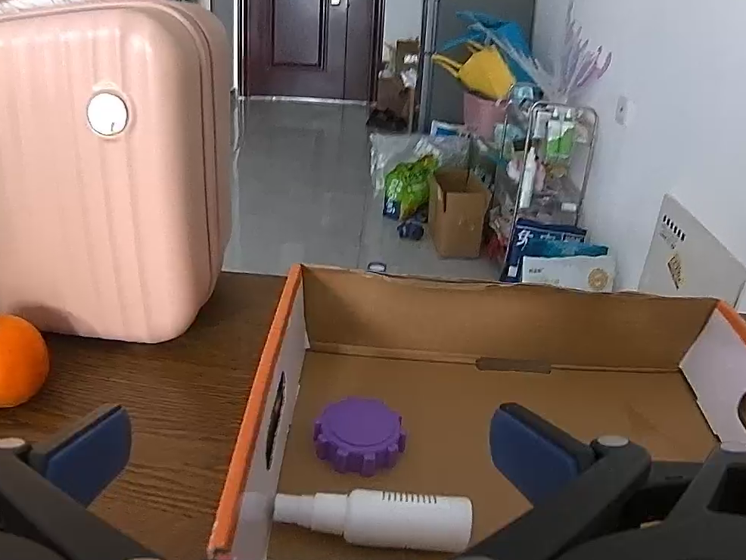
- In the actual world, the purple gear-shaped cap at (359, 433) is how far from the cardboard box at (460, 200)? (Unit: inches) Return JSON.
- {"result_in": 73.6}
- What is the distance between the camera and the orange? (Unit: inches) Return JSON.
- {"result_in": 12.4}
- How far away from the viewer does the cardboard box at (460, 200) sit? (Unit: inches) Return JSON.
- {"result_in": 81.4}
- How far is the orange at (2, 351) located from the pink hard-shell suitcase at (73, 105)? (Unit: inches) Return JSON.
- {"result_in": 6.2}
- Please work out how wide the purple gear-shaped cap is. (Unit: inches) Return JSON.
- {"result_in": 2.1}
